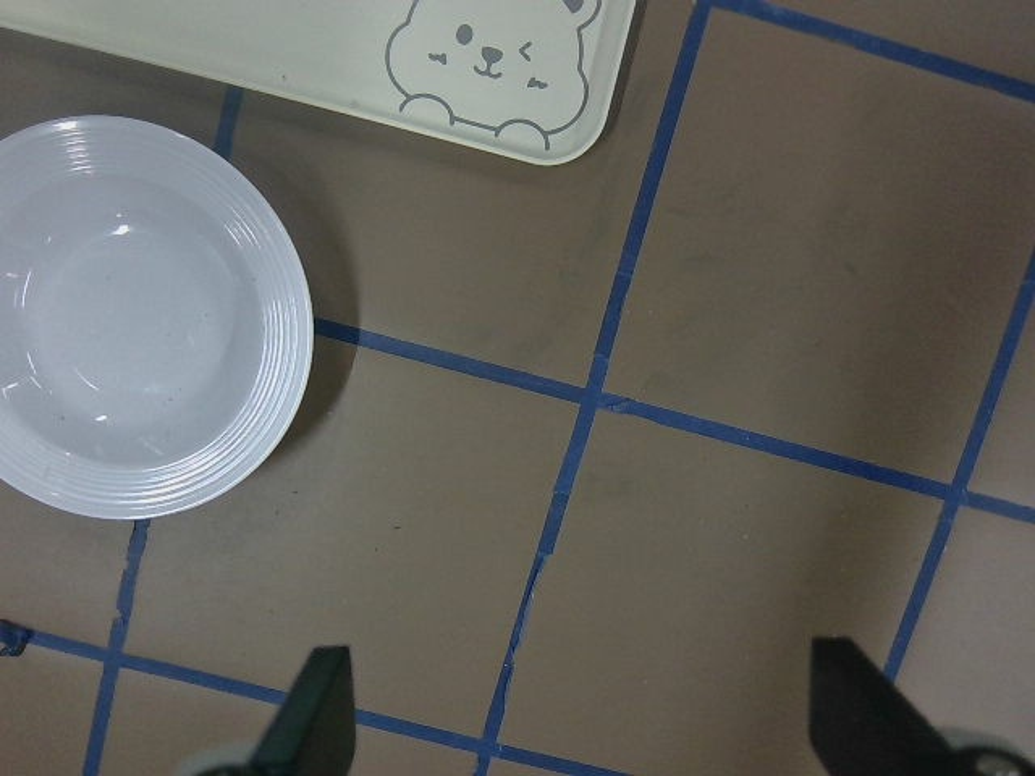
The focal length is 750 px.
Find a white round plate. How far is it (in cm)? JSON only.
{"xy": [138, 314], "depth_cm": 43.9}
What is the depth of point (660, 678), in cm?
48.2
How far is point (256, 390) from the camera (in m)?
0.432
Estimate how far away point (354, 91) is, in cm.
42.7
